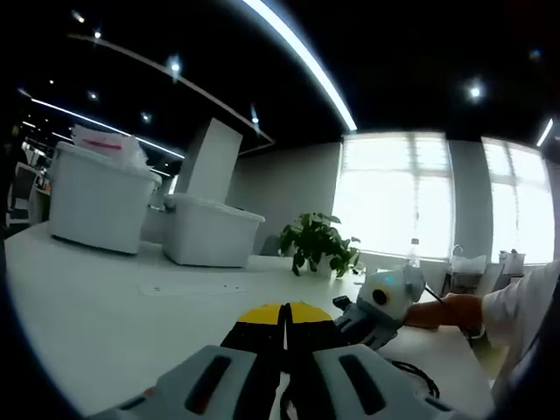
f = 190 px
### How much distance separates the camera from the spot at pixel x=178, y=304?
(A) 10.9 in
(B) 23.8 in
A

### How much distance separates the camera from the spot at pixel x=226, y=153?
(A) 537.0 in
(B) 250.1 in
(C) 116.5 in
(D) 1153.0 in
C

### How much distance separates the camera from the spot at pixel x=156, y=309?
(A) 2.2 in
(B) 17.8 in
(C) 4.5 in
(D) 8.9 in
D

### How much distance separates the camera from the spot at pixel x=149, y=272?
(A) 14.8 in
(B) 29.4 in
A

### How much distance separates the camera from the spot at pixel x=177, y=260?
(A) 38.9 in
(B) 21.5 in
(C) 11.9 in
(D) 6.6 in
B

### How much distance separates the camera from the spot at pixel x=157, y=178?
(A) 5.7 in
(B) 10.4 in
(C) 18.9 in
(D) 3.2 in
C

